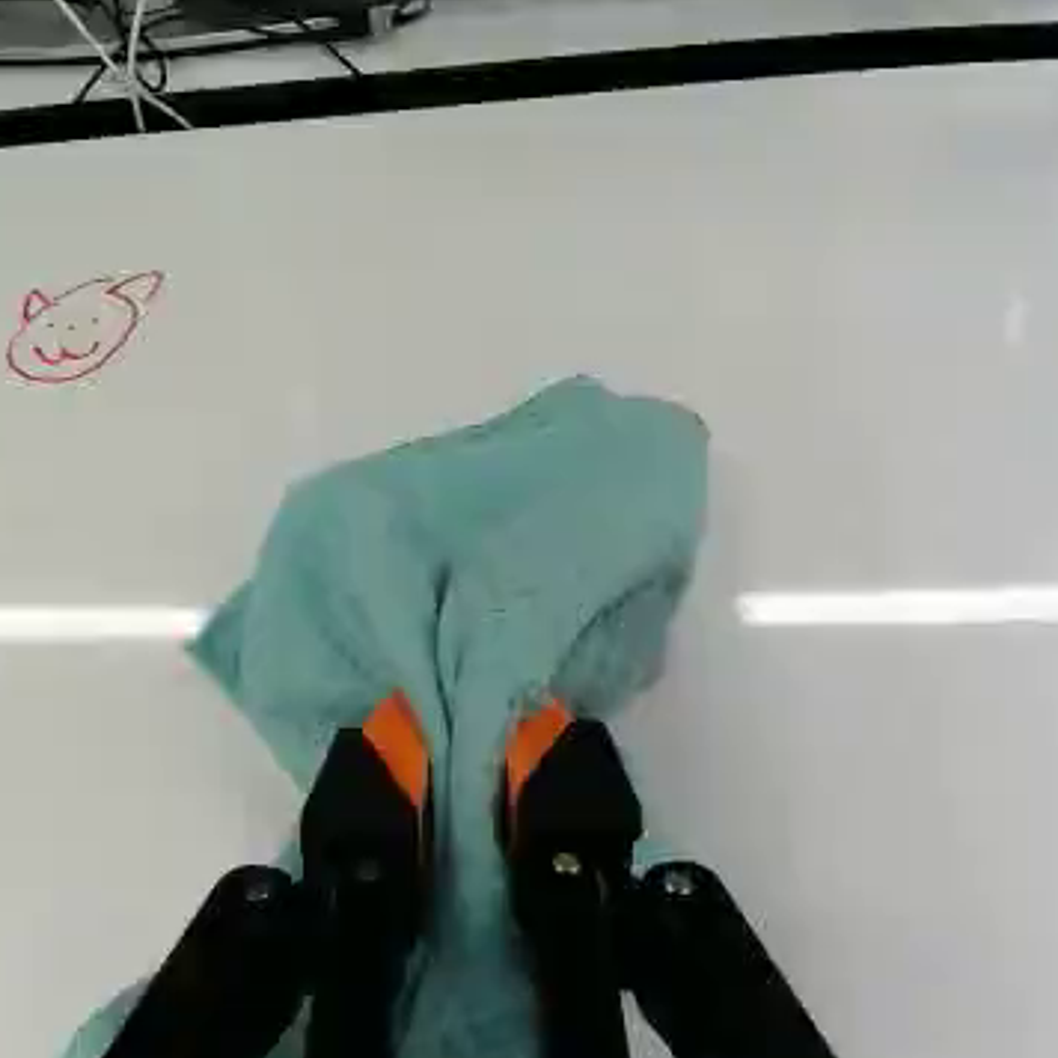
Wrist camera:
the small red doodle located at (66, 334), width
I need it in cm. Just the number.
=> 6
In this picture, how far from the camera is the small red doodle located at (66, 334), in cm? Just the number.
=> 34
